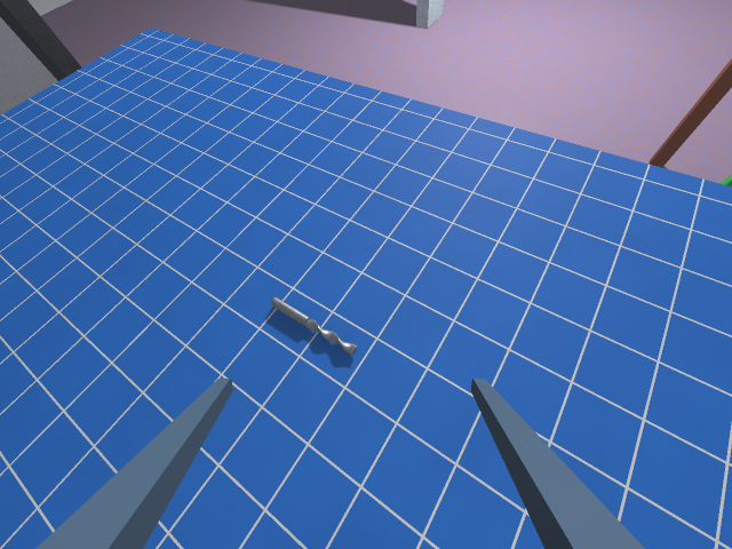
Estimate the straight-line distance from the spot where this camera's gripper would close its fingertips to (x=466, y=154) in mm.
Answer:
259

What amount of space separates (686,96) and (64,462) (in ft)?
7.83

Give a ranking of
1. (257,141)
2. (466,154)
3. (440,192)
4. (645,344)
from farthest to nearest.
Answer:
(257,141), (466,154), (440,192), (645,344)

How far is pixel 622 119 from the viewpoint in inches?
59.44

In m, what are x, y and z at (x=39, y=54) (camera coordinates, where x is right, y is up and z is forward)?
(-1.626, 1.096, 1.612)

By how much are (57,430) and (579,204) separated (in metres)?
0.43

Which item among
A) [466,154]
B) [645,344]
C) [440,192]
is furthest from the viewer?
[466,154]

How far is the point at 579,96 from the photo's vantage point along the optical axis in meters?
1.62

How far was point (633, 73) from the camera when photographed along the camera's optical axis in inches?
65.89

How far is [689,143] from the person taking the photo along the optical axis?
139.3 centimetres

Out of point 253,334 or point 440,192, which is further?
point 440,192

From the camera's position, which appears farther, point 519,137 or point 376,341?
point 519,137

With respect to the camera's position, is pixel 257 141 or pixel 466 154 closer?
pixel 466 154

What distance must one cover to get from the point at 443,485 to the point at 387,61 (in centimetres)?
229.5

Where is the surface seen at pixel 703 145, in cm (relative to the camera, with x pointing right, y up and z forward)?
(143.9, 54.8, 137.8)

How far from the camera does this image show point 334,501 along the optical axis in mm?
185

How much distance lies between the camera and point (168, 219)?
12.36 inches

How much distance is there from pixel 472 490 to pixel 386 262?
160mm

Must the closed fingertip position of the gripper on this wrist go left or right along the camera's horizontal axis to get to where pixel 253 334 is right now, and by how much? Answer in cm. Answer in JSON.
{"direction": "left", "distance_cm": 7.8}

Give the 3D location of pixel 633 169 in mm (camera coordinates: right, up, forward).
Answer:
(236, 92, 286)

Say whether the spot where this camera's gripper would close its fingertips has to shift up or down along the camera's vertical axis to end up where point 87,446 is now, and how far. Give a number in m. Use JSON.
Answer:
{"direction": "down", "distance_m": 0.064}

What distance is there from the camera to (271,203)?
0.31m

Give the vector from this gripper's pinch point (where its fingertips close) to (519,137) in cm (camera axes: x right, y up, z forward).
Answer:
(15.9, 18.6, 17.3)

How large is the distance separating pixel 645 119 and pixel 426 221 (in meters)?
1.86

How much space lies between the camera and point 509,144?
31.8cm

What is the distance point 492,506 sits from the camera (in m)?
0.18

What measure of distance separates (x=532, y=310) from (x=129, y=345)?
0.30m
